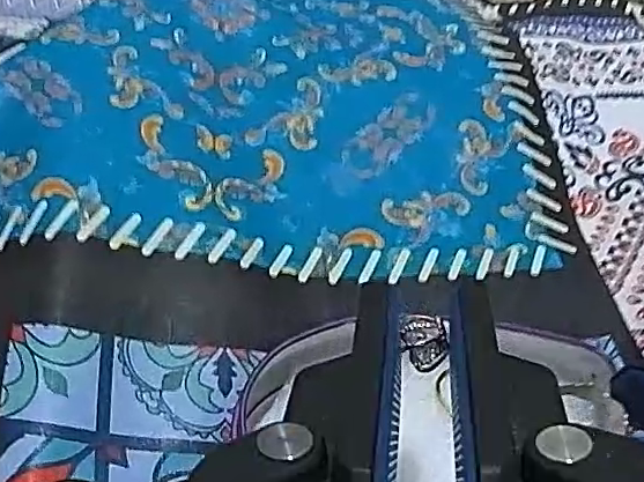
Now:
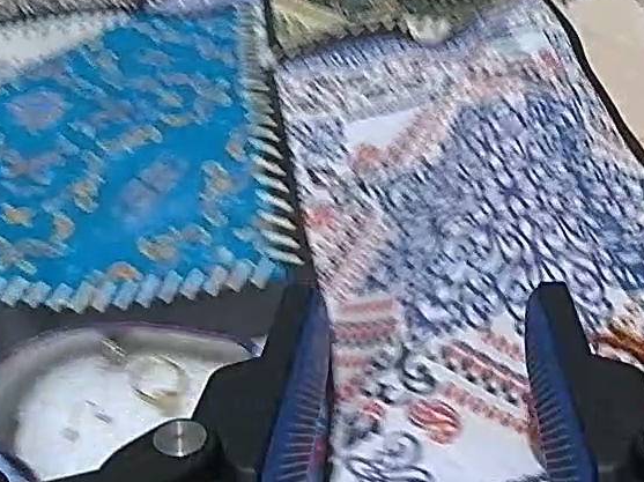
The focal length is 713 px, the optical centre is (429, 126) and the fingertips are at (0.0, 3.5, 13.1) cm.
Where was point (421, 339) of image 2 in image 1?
out of view
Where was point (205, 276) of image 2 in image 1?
[467, 256]
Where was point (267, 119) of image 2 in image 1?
[518, 79]
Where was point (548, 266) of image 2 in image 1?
out of view
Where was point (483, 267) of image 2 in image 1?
out of view
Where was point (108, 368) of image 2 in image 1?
[402, 370]
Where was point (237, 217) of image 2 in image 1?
[501, 190]
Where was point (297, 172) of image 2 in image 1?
[558, 147]
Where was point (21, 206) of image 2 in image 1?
[216, 130]
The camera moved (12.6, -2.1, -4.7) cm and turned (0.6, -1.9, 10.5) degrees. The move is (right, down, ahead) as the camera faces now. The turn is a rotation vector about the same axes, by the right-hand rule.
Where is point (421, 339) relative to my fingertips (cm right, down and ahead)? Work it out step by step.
In image 1: out of view, so can't triangulate
Estimated depth ≈ 22.7 cm
Right of the camera ≈ -0.3 cm
Down from the camera ≈ 7.0 cm
From the fingertips = (right, down, depth) - fingertips = (-0.3, 7.0, 22.7) - (0.0, 3.5, 13.1) = (-0.3, 3.5, 9.6) cm
If I closed now, would that point be between the fingertips? no
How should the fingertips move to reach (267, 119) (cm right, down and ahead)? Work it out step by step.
In image 1: (518, 79)
Lens distortion: small
Corrected for the turn = (518, 79) rotated by (-0.6, 1.9, -10.5) degrees = (532, 69)
Shift in x = 532 - 267 = 265 px
Pixels from centre = 532 - 429 = 103 px
Depth = (focal length * move right - pixels from centre * move ahead) / shift = (713 * 12.6 - 103 * (-4.7)) / 265 = (8983.8 - (-484.1)) / 265 = 9467.9 / 265 = 35.7 cm
Right of the camera = (x - centre x) * depth / focal length = (267 - 429) * 35.7 / 713 = -8.1 cm
Down from the camera = (y - centre y) * depth / focal length = (119 - 126) * 35.7 / 713 = -0.4 cm
From the fingertips = (right, down, depth) - fingertips = (-8.1, -0.4, 35.7) - (0.0, 3.5, 13.1) = (-8.1, -3.9, 22.6) cm
If I closed now, would that point be between the fingertips? no
